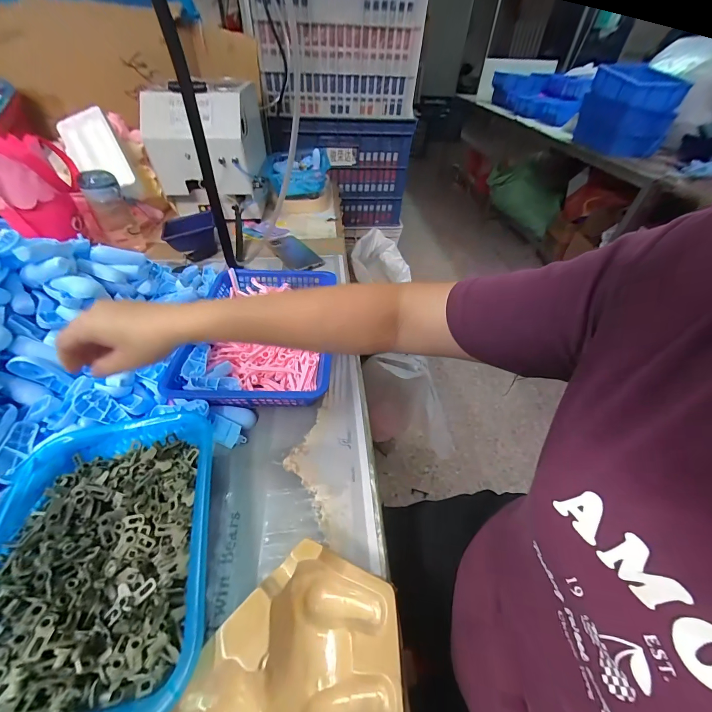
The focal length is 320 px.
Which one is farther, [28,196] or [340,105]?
[340,105]

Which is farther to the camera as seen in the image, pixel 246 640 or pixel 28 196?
pixel 28 196

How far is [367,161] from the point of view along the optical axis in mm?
1319

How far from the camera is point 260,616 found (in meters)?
0.250

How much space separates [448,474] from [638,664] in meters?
0.996

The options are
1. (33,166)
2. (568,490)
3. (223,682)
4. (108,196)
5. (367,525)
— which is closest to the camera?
(568,490)

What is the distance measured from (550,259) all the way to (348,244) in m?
1.338

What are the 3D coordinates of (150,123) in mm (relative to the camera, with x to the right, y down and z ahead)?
(-486, -550, 754)

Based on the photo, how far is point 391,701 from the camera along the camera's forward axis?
24.0cm

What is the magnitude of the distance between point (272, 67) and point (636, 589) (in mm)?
1569

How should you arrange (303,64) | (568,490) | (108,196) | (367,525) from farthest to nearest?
(303,64)
(108,196)
(367,525)
(568,490)

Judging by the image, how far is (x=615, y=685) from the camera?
16.5 cm

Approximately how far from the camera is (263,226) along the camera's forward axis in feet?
2.759

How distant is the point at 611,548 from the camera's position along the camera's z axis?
0.173 metres

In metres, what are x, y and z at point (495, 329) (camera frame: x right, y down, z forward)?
(0.117, -0.022, 0.266)

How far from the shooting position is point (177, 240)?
73.2cm

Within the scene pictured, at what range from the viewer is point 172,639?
0.258 m

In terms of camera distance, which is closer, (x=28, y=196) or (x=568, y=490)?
(x=568, y=490)

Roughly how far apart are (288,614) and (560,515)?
231 mm

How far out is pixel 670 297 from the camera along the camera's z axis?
0.177 metres

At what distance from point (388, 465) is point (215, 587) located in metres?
0.865

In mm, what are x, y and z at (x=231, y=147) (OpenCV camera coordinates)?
(-280, -469, 716)

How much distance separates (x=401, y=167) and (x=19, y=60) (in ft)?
4.177
